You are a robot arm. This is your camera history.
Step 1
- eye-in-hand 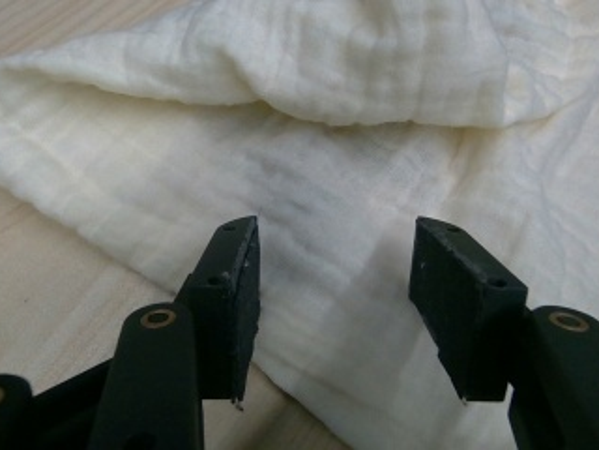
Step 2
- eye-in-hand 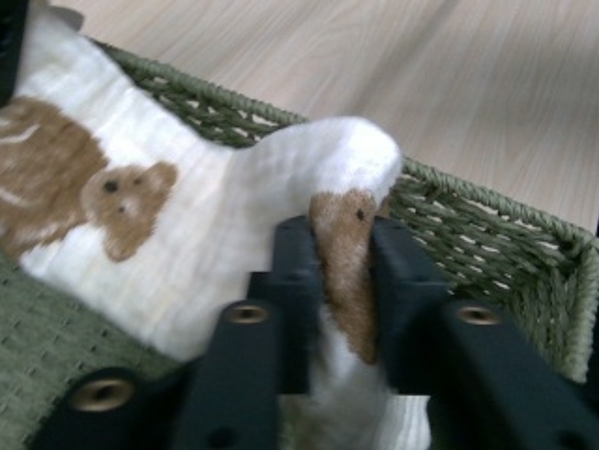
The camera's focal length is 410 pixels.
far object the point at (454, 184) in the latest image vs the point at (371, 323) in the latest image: the point at (454, 184) in the latest image
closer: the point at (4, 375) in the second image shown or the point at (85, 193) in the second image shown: the point at (85, 193) in the second image shown
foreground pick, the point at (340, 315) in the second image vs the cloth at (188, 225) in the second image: the point at (340, 315) in the second image
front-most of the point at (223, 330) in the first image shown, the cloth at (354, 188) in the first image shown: the point at (223, 330) in the first image shown
